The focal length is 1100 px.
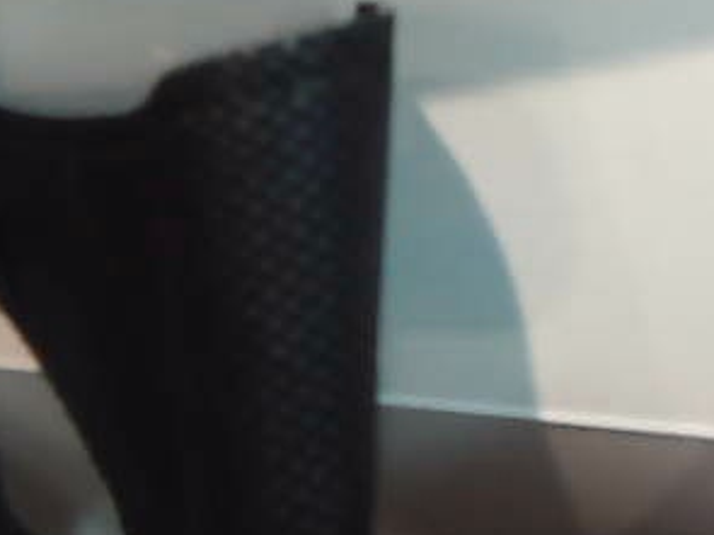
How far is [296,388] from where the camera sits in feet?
0.251

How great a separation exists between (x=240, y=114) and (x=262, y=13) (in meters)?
0.033

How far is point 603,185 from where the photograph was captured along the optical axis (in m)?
0.106

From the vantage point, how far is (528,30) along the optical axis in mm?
97

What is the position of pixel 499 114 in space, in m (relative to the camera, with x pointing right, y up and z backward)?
(0.013, 0.014, -0.103)

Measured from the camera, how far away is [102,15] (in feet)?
0.336

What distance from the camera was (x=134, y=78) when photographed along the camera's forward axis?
10.7 centimetres

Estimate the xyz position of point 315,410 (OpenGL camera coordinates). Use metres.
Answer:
(-0.003, -0.010, -0.077)

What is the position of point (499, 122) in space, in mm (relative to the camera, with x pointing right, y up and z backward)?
(13, 14, -104)

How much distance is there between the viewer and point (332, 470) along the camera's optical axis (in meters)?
0.079

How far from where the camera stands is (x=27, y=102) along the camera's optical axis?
0.112 metres

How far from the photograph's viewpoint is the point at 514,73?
100mm

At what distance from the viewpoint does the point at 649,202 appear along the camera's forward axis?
0.107 meters
